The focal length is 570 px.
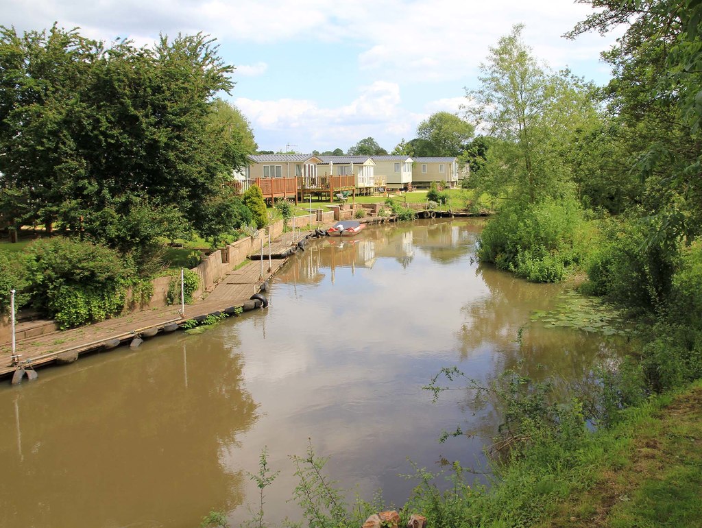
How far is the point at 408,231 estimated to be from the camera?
4294 centimetres

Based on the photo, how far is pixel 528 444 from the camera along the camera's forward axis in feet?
25.1

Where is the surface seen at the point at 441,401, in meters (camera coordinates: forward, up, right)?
(10.80, -2.62, 1.73)

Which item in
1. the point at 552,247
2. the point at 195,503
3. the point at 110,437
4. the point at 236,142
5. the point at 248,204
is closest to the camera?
the point at 195,503

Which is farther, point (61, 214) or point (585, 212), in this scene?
point (585, 212)

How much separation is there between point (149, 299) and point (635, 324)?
13.0 meters

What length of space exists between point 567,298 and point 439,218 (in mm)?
33376

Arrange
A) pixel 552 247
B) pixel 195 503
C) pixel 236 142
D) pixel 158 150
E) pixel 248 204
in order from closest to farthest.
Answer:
pixel 195 503
pixel 158 150
pixel 236 142
pixel 552 247
pixel 248 204

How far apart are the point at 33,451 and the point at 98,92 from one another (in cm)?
1099

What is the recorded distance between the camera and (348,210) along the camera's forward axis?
4634 cm

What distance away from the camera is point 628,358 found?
10008 millimetres

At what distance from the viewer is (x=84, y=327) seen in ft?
47.4

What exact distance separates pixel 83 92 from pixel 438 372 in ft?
42.0

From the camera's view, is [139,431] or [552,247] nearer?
[139,431]

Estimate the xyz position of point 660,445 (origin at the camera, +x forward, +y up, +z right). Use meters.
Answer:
(6.64, -2.12, 3.63)

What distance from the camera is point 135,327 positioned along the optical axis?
14.7 meters

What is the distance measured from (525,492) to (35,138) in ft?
49.5

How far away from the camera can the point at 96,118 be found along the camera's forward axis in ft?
52.5

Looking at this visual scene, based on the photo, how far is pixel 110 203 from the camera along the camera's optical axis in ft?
52.0

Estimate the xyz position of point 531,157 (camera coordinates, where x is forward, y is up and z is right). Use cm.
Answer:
(2502, 471, 798)

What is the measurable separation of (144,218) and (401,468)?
10597 millimetres

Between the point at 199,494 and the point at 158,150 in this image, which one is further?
the point at 158,150

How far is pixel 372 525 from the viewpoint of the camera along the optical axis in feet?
18.3
